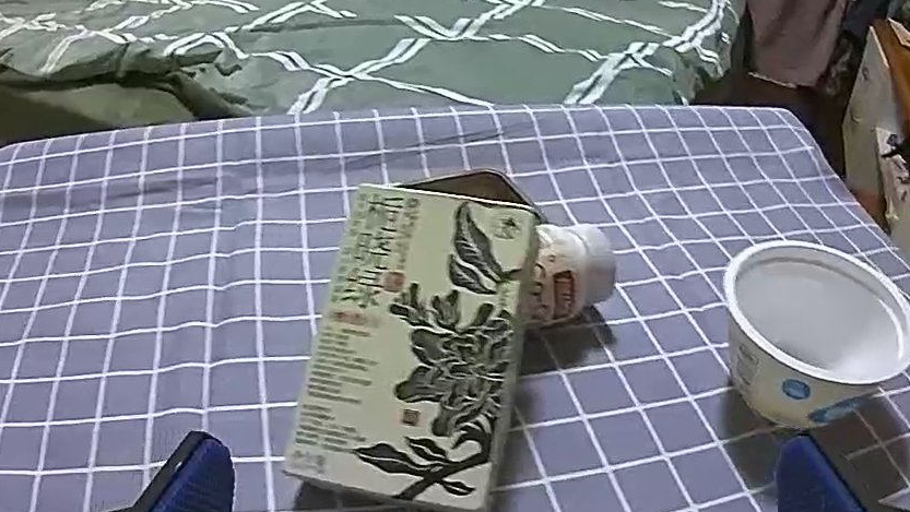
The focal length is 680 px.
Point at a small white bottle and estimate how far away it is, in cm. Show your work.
Position in the image: (575, 271)
Endpoints: (572, 319), (576, 225)
Apparent size = √((576 − 572)² + (319 − 225)²) = 94 px
Real size ≈ 4.4 cm
Distance = focal length × real size / apparent size = 680 × 4.4 / 94 = 31.8 cm
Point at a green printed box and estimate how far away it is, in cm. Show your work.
Position in the image: (422, 347)
Endpoints: (320, 312), (520, 356)
Apparent size = √((520 − 320)² + (356 − 312)²) = 205 px
Real size ≈ 7.5 cm
Distance = focal length × real size / apparent size = 680 × 7.5 / 205 = 24.9 cm
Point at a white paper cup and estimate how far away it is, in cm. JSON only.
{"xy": [815, 331], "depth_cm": 30.1}
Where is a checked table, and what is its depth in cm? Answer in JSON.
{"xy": [67, 304], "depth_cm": 30.6}
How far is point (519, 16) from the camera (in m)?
1.273
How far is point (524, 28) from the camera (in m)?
1.200
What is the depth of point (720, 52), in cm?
137.9
